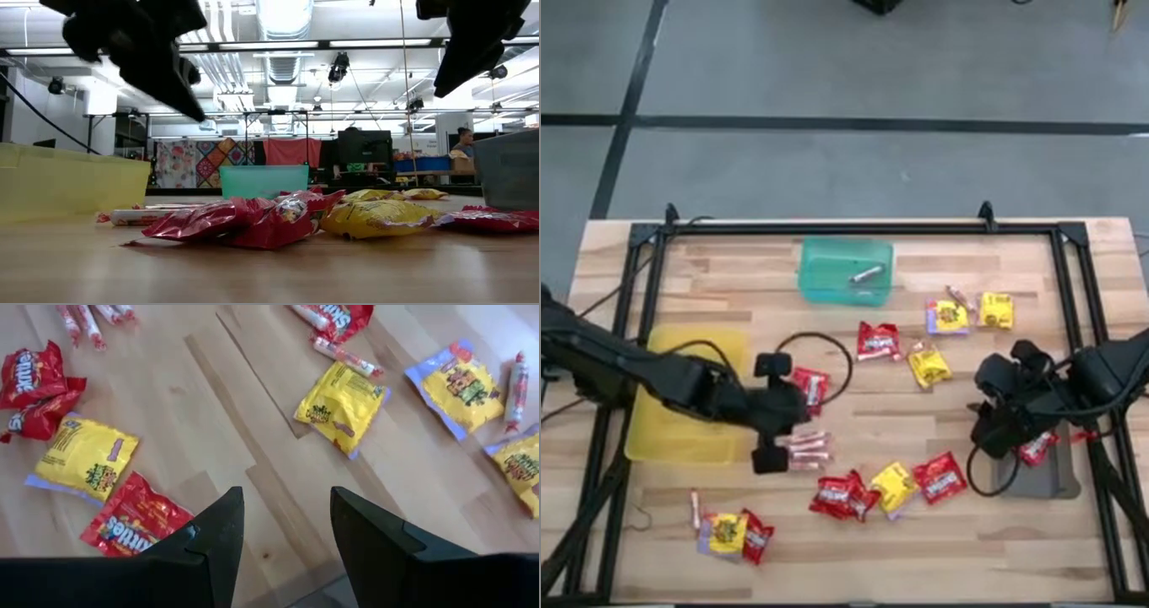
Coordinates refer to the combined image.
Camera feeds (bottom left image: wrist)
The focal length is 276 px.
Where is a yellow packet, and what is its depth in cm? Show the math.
Position in the image: (342, 405)
Edges: (323, 435), (362, 375)
Span in pixels = √((362 - 323)² + (435 - 375)²) = 72 px
Real span ≈ 6.6 cm
Depth = focal length · real span / span in pixels = 276 · 6.6 / 72 = 25.3 cm
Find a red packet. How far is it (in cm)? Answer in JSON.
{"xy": [130, 515], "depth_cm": 23.8}
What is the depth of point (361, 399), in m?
0.244
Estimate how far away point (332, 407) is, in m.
0.247
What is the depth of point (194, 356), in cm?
28.0
